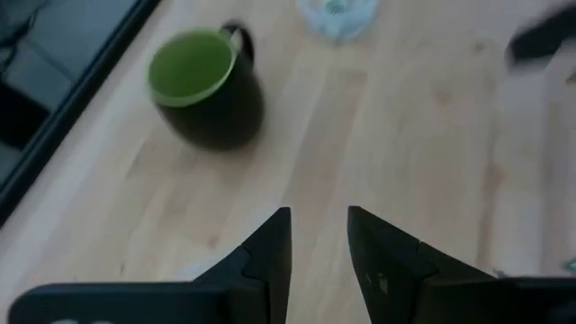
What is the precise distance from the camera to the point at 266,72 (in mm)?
371

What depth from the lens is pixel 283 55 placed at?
1.245 feet

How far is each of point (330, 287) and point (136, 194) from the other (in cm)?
23.2

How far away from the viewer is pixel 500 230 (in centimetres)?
26.1

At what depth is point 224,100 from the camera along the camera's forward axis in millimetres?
248

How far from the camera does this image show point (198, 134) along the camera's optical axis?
0.27 meters

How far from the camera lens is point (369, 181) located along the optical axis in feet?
0.97

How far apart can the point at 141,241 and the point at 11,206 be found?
18.0 centimetres

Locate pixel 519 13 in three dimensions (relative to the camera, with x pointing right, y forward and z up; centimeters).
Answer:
(28.2, 35.5, 18.7)

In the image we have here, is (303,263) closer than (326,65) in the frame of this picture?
Yes

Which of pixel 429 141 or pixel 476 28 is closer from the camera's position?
pixel 429 141

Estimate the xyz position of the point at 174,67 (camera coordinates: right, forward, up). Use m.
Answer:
(-0.109, 0.271, 0.091)

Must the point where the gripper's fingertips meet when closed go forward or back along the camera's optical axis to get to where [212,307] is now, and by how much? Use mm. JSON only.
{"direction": "back", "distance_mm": 74}

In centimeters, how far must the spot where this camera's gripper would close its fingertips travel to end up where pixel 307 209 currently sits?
18.5

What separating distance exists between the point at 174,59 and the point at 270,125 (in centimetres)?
12.1

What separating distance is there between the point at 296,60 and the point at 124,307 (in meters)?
0.37

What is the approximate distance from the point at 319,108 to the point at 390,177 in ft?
0.37

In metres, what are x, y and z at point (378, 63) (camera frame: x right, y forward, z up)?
(0.107, 0.354, 0.124)

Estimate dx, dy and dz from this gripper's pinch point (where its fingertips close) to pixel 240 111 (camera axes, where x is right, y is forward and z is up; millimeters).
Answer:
(-56, 158, 68)

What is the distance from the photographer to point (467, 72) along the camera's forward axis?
1.088 feet

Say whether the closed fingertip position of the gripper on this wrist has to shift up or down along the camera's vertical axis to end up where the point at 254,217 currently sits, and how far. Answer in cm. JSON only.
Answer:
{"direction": "down", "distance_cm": 3.4}

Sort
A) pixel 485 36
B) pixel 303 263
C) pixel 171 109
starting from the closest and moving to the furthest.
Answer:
pixel 171 109 < pixel 303 263 < pixel 485 36

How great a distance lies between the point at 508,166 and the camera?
0.28m

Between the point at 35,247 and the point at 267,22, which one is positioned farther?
the point at 267,22

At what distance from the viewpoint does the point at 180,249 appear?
0.961 feet

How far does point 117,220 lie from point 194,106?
172 mm

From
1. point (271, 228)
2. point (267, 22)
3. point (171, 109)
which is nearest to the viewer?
point (271, 228)
